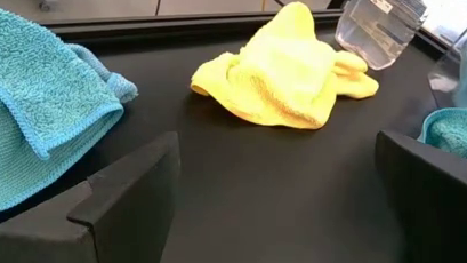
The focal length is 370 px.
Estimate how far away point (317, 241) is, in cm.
26.2
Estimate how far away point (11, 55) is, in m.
0.218
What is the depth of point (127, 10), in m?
2.021
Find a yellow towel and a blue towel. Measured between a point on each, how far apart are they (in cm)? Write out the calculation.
Yellow towel: at (276, 84), depth ~ 33.4 cm
Blue towel: at (0, 100), depth ~ 20.3 cm
Difference across the image ~ 16.5 cm
Depth difference = 33.4 - 20.3 = 13.1 cm
Total distance = sqrt(difference across the image**2 + depth difference**2) = sqrt(16.5**2 + 13.1**2) = 21.1 cm
